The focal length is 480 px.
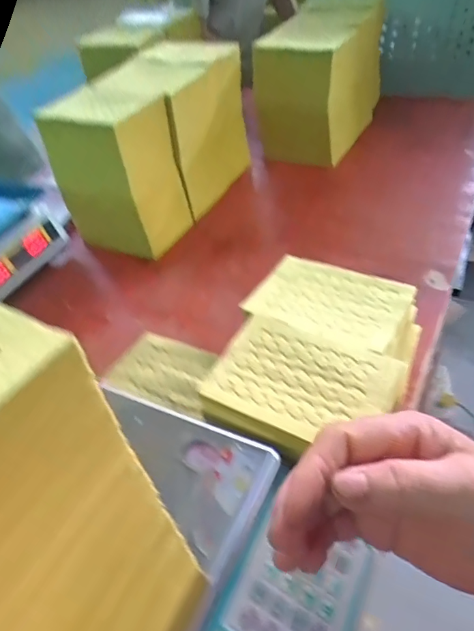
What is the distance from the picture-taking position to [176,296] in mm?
689

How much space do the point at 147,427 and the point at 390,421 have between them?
0.245m

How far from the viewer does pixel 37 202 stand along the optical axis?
30.65 inches

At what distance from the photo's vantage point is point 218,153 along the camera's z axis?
33.67 inches

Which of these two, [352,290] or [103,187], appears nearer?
[352,290]

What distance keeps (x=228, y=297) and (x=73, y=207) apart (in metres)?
0.301

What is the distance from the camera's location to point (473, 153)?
895 millimetres

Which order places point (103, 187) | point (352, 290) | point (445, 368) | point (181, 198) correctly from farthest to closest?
point (445, 368), point (181, 198), point (103, 187), point (352, 290)

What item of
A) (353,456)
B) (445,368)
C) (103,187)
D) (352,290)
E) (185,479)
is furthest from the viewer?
(445,368)

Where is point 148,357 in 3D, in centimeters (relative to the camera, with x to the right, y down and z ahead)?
(-11.4, 5.3, 61.4)

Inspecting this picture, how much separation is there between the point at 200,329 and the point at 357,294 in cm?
23.2

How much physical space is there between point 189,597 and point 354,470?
18.2 centimetres

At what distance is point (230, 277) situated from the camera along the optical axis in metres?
0.712

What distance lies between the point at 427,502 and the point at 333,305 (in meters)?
0.333

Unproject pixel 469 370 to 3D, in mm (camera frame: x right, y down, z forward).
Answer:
(760, 181, 1568)

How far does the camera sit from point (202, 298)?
0.688 m

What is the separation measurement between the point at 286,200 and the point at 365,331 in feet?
1.556

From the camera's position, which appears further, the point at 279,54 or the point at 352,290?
the point at 279,54

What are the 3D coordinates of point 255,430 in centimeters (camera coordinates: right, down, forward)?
(1.6, 10.3, 42.7)

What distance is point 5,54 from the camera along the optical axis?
2.275m

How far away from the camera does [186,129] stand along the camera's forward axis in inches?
30.91

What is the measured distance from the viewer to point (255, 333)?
1.614 ft

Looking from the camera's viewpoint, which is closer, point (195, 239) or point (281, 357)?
point (281, 357)
